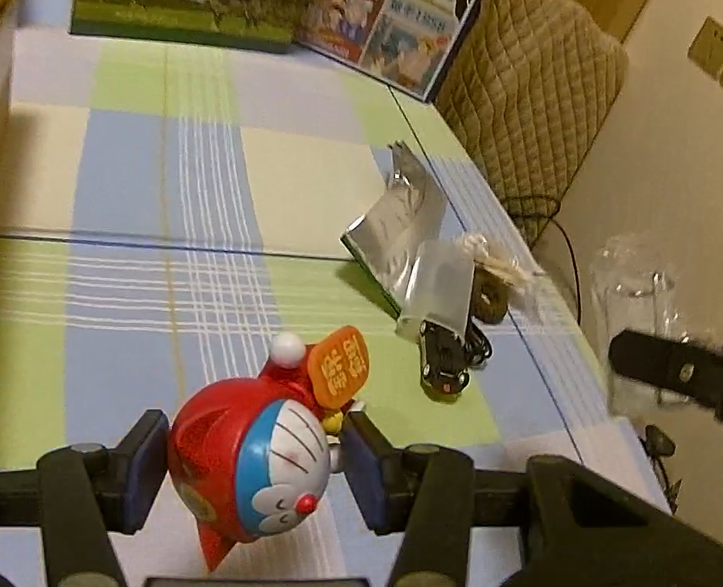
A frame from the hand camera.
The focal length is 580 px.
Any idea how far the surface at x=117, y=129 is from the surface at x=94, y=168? about 0.063 metres
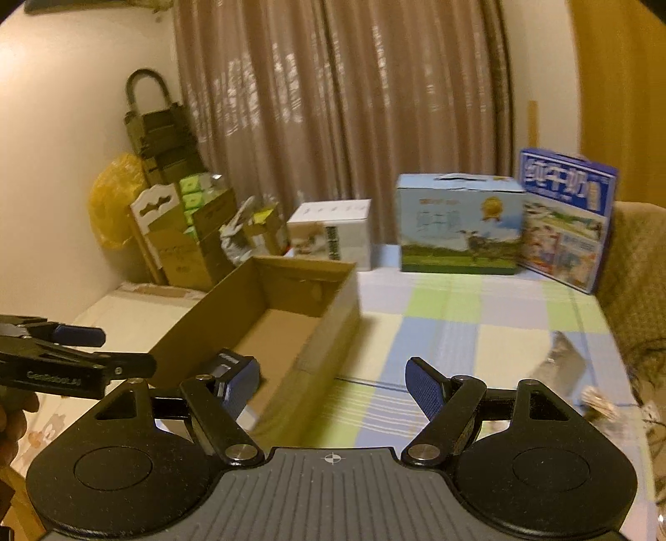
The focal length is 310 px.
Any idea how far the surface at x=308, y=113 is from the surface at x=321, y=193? about 0.467 metres
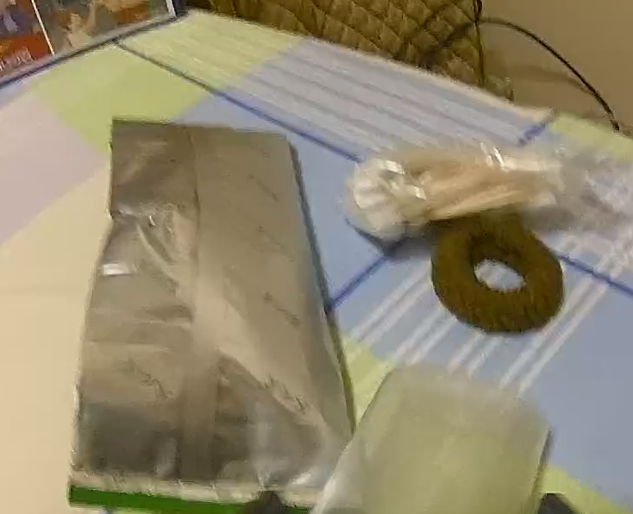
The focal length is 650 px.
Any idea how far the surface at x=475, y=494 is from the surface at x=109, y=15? about 0.430 metres
